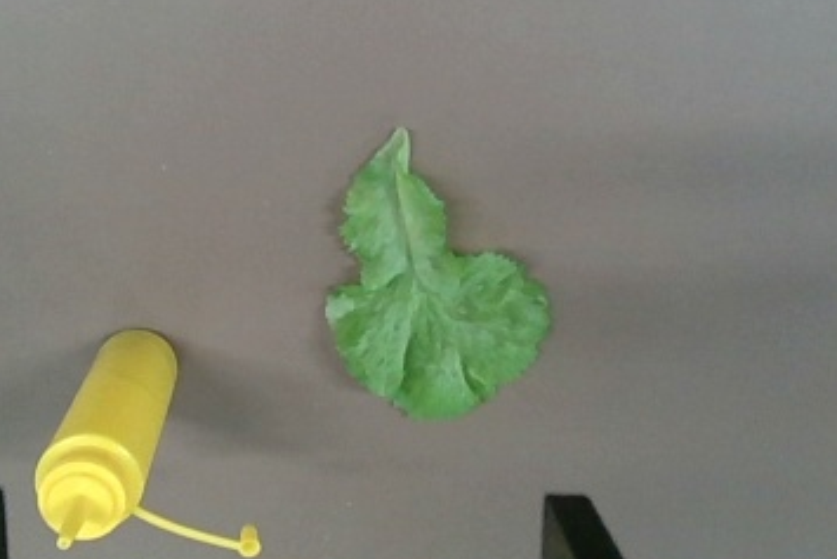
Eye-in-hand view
Question: sideways offset the green lettuce leaf near (439,326) vs gripper
(1) left: 2.8 in (2) right: 2.8 in
Answer: 2

Question: Should the hand be moved left or right to match up with the yellow squeeze bottle near (93,468)?
(1) left (2) right
Answer: 1

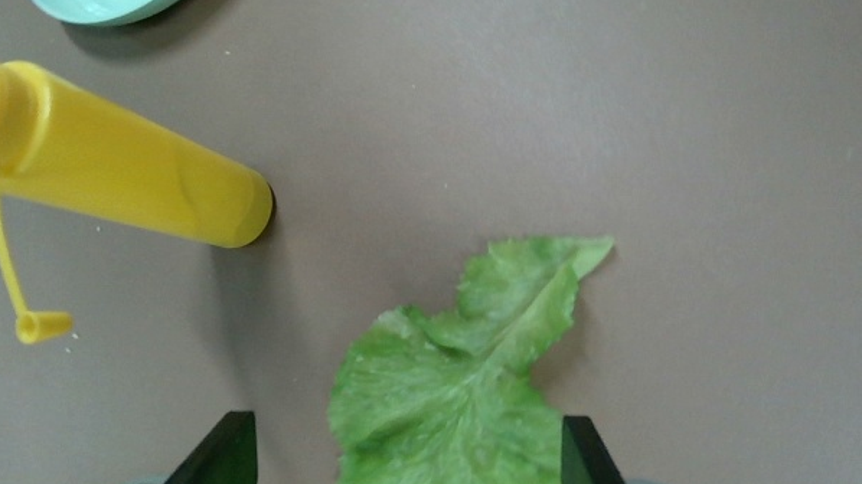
Question: sideways offset the bottle near (67,149) vs gripper
(1) right: 4.8 in (2) left: 4.8 in
Answer: 2

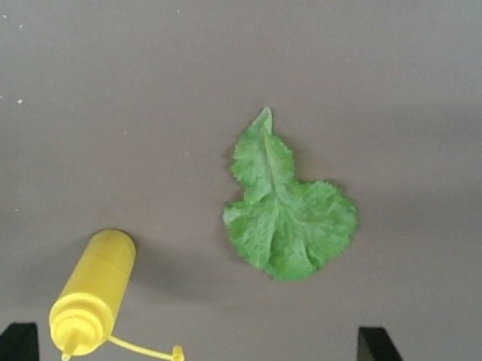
Question: sideways offset the yellow squeeze bottle near (87,307) vs gripper
(1) left: 3.7 in (2) right: 3.7 in
Answer: 1

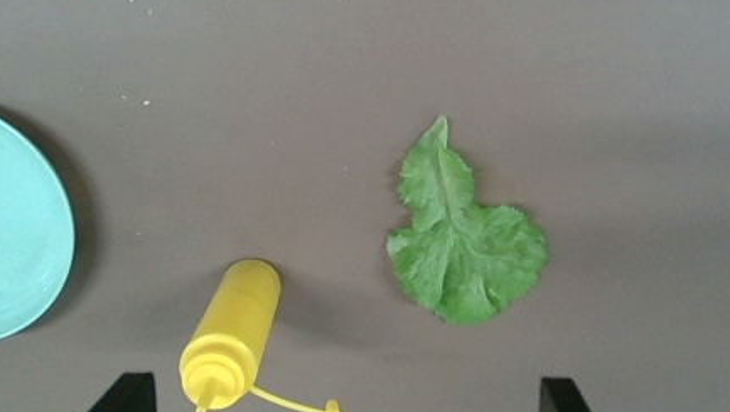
Question: sideways offset the green lettuce leaf near (466,257) vs gripper
(1) right: 2.8 in (2) left: 2.8 in
Answer: 1

